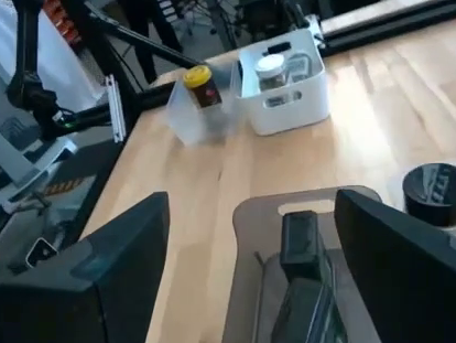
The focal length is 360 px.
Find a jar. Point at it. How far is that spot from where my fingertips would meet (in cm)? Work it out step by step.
Where the fingertips would meet: at (247, 212), depth ≈ 10.9 cm
Jar: at (270, 67), depth ≈ 55.8 cm
Forward = object depth - fingertip depth = 55.8 - 10.9 = 44.9 cm
Right of the fingertips ≈ 8.0 cm
Down from the fingertips ≈ -15.0 cm
Straight-line distance = √(forward² + right² + down²) = √(44.9² + 8.0² + (-15.0)²) = 48.0 cm
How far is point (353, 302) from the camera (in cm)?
33.2
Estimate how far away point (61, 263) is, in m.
0.064
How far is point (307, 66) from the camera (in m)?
0.631
